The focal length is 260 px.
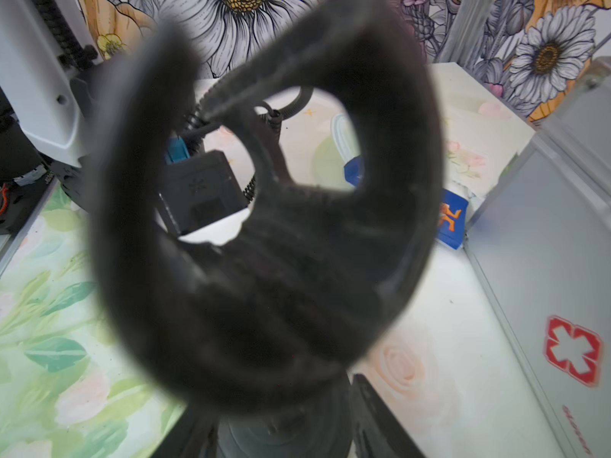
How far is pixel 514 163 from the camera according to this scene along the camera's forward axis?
21.9cm

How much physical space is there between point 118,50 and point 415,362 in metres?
0.70

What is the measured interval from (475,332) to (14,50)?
0.38 metres

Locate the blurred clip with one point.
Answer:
(283,317)

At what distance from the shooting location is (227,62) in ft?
1.78

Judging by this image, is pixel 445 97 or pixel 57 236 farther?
pixel 445 97

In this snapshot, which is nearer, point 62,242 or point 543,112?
point 62,242

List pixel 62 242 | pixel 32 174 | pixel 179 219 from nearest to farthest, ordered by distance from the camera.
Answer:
pixel 179 219 < pixel 62 242 < pixel 32 174

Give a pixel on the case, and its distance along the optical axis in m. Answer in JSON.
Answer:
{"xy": [580, 238], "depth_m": 0.173}

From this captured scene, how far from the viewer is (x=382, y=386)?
0.20m

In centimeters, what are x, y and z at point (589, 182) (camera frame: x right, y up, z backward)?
(16.9, 2.6, -16.9)

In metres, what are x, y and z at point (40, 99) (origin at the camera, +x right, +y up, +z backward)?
(-0.173, 0.079, -0.157)

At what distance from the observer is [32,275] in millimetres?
243

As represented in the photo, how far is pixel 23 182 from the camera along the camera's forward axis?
0.31m

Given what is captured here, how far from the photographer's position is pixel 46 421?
0.17 m

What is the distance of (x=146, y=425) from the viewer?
0.577ft

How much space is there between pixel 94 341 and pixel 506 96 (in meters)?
0.71

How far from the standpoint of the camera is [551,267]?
190mm

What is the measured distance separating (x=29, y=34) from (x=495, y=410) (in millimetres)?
390
